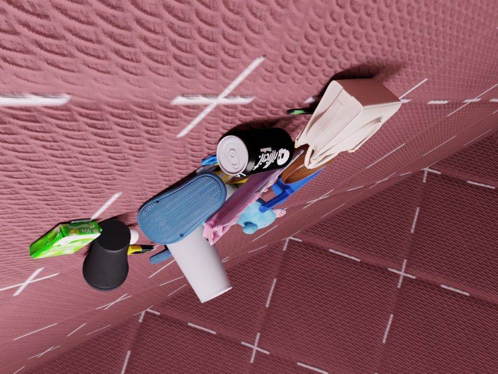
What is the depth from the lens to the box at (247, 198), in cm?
105.9
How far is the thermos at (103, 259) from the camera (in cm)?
111.2
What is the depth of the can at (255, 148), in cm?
94.4
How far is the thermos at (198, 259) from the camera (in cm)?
122.7
